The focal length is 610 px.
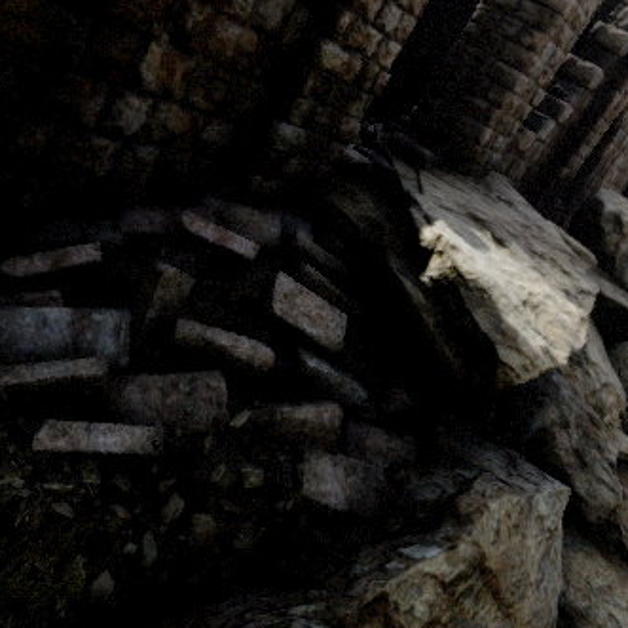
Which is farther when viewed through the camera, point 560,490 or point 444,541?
point 560,490

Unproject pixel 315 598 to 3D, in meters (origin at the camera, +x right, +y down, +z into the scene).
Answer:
(0.01, 1.79, 4.17)

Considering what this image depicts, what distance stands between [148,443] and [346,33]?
445cm

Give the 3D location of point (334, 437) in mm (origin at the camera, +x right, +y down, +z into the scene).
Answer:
(174, 998, 5282)

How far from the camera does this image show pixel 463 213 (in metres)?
8.41

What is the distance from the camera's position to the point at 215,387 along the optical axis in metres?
4.81

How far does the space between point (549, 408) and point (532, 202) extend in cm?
783

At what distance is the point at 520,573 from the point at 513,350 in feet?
6.09

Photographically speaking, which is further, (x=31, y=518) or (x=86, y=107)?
(x=86, y=107)

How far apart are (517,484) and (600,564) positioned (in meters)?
2.22

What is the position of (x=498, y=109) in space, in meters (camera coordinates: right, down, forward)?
(3.02, -3.40, 9.62)

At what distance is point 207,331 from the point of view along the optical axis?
4.95 meters

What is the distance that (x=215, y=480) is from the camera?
4260mm

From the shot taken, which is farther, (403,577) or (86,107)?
(86,107)

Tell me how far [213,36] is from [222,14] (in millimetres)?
223

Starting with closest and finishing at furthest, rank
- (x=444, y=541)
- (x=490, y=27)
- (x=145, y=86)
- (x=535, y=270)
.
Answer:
1. (x=444, y=541)
2. (x=145, y=86)
3. (x=535, y=270)
4. (x=490, y=27)

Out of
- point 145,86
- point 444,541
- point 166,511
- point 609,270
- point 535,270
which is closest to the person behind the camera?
point 166,511

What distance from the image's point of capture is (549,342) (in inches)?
248

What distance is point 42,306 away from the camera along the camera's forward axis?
464cm

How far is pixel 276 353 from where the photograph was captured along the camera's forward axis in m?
5.54

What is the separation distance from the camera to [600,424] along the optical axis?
8.34m

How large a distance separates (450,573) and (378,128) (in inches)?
333

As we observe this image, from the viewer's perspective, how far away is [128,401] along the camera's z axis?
4.57 meters
